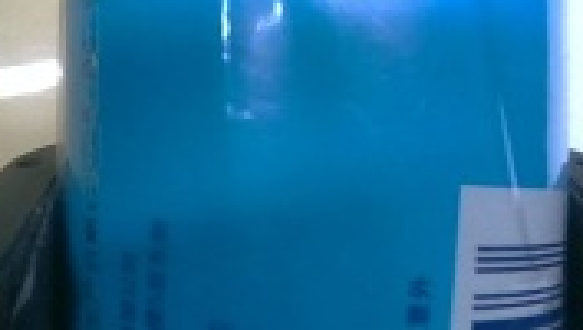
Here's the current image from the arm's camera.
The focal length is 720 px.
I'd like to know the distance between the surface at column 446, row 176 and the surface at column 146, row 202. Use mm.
around 28mm
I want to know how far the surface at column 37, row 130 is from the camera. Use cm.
around 26.4cm
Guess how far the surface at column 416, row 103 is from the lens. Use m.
around 0.065m
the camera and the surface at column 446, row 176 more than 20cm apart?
nope
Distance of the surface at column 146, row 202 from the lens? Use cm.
around 6.7cm
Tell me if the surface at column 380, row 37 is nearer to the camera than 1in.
nope
